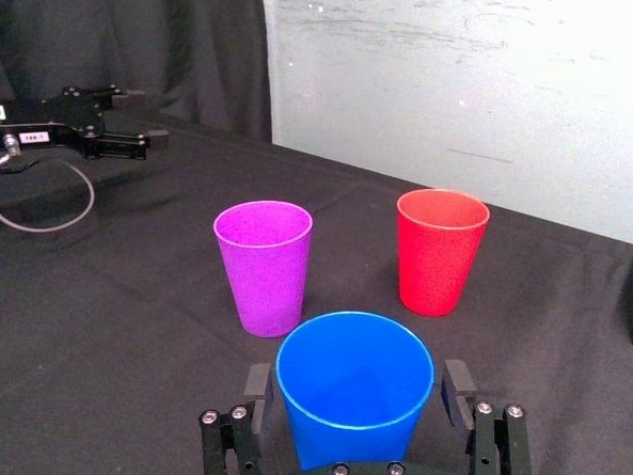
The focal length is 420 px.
I want to know how far the blue cup at 353,373 is from the camera.
7.9 inches

Find which of the spot at pixel 509,123 and the purple cup at 264,264 lies farther from the camera.
the spot at pixel 509,123

Guess how far the red cup at 443,249 is from the lens.
10.9 inches

How far away from the viewer does the spot at pixel 51,107 sit?
15.4 inches

how far past the spot at pixel 304,196 is the spot at pixel 323,120, depth-wise
17.3 inches

